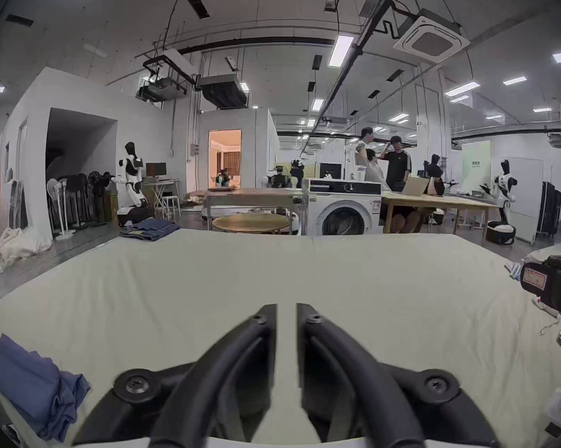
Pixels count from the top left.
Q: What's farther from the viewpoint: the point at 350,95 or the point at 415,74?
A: the point at 350,95
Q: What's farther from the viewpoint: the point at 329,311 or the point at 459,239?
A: the point at 459,239
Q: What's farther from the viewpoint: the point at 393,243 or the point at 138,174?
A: the point at 138,174
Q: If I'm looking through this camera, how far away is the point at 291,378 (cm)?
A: 24.8 centimeters
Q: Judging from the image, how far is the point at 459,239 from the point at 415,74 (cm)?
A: 766.7 centimeters
